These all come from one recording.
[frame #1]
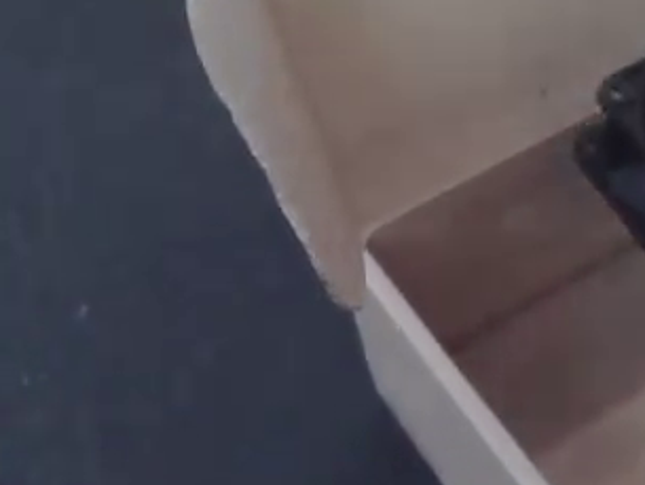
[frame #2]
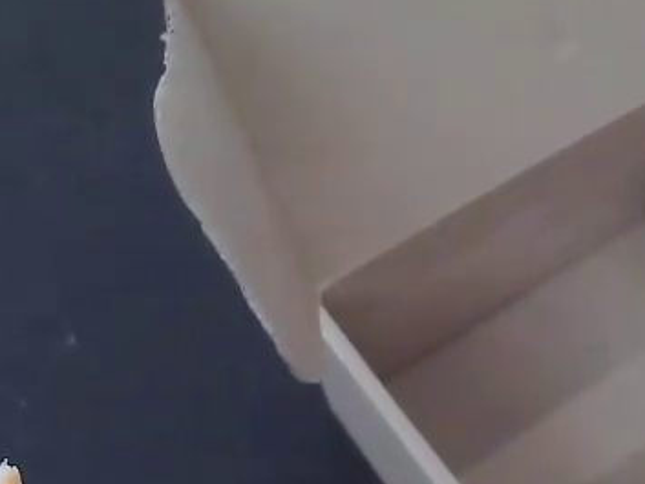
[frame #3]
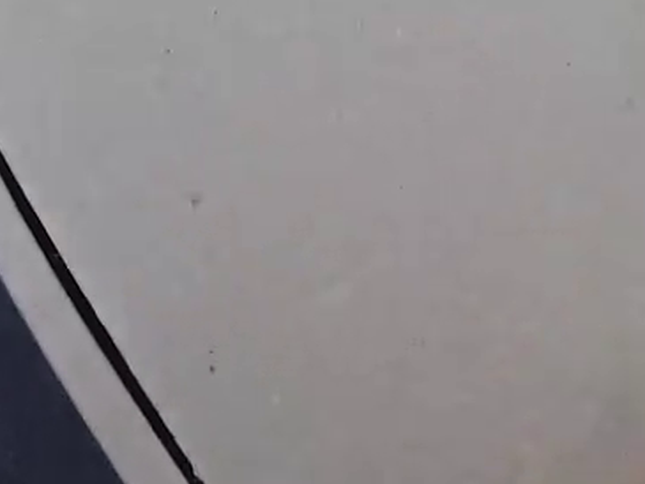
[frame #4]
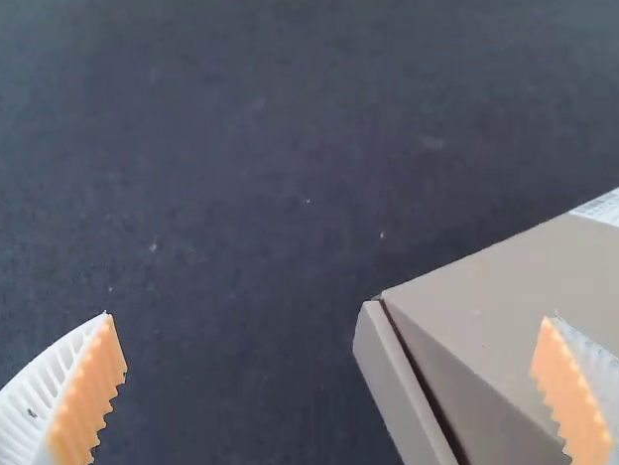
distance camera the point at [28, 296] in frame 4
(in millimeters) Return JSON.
{"value_mm": 295}

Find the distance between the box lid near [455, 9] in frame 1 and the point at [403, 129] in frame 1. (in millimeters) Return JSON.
{"value_mm": 39}

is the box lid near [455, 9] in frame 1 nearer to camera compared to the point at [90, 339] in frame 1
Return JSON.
{"value": true}

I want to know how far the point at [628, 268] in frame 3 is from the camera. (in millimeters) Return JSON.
{"value_mm": 140}

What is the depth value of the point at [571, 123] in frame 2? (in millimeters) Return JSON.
{"value_mm": 352}

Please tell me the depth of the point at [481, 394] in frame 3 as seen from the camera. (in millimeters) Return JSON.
{"value_mm": 131}

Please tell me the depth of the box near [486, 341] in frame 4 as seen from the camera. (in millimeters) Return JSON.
{"value_mm": 182}

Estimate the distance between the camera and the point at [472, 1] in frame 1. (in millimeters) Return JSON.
{"value_mm": 335}

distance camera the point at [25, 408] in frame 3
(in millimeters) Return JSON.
{"value_mm": 191}

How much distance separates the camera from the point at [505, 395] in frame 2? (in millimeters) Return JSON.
{"value_mm": 396}

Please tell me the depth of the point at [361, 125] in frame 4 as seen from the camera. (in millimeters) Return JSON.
{"value_mm": 347}

